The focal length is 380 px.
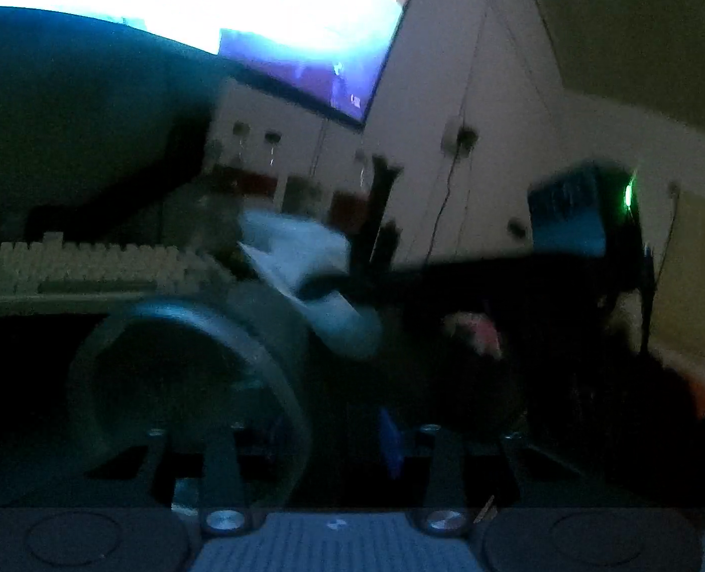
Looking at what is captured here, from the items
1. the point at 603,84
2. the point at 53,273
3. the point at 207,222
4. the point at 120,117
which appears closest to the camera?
the point at 53,273

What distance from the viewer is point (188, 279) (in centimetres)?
36.3

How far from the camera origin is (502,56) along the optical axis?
125.1 cm

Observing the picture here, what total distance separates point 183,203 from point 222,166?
9.5cm

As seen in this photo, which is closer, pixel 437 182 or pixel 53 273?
pixel 53 273

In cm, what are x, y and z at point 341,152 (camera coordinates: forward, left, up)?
(83.4, 2.4, 30.8)

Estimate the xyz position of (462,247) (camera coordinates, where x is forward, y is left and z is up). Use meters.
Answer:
(1.304, -0.390, 0.143)

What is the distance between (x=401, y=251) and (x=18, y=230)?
0.944 meters

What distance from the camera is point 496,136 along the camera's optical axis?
52.37 inches

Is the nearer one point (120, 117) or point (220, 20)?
point (220, 20)

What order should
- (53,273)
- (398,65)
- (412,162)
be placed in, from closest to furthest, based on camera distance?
(53,273) → (398,65) → (412,162)

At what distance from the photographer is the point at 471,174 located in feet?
4.141

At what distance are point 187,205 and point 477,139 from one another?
1.050 metres

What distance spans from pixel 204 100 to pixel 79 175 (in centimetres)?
23.7

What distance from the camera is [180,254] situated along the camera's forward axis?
1.371 ft

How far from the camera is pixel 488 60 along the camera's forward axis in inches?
46.84

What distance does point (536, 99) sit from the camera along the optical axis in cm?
154.1

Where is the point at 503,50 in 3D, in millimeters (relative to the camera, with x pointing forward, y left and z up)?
(1253, -627, 989)

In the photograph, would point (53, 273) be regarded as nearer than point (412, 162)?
Yes

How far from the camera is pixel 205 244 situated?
65.5cm

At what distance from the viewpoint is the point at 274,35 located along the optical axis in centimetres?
35.0

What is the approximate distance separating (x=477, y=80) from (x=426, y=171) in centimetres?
47.3

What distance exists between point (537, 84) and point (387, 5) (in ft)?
4.977
